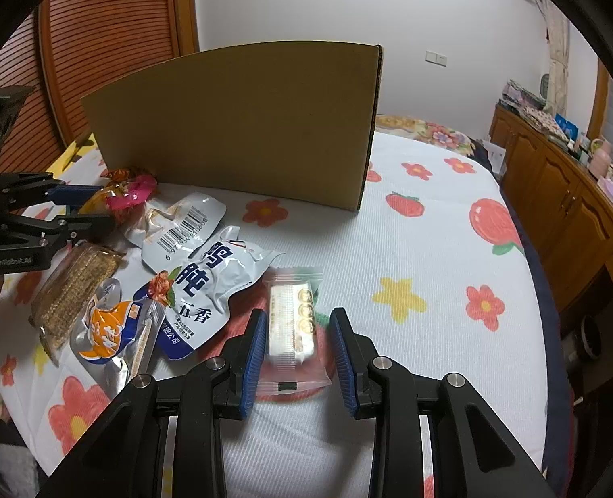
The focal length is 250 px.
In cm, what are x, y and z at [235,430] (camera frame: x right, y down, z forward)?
(-3.1, 8.1, 8.6)

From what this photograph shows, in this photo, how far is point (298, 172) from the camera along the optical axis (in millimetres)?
173

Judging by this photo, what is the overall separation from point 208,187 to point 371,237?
147mm

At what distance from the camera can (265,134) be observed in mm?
155

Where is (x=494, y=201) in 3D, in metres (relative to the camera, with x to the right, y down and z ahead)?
(0.202, -0.052, 0.207)

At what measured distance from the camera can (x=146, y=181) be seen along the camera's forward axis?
0.178 meters

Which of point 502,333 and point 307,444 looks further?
point 502,333

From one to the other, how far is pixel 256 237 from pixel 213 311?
0.067 metres

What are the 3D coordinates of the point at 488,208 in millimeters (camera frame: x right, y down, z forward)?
(181, -41, 197)

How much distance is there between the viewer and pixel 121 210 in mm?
146

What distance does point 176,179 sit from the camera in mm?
209

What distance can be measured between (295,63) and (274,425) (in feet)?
0.607

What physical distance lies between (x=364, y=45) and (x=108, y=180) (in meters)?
0.321

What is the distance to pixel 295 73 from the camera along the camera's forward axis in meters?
0.118

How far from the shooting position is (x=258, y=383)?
9.8 cm

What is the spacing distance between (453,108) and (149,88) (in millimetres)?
2136

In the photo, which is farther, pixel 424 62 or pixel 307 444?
pixel 424 62

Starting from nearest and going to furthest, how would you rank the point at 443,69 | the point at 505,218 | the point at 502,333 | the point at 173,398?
1. the point at 173,398
2. the point at 502,333
3. the point at 505,218
4. the point at 443,69

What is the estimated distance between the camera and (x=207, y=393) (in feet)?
0.194

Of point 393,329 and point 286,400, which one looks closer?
point 286,400

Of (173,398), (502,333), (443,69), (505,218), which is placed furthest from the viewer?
(443,69)

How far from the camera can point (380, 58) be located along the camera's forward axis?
0.101m

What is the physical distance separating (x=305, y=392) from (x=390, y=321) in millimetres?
58
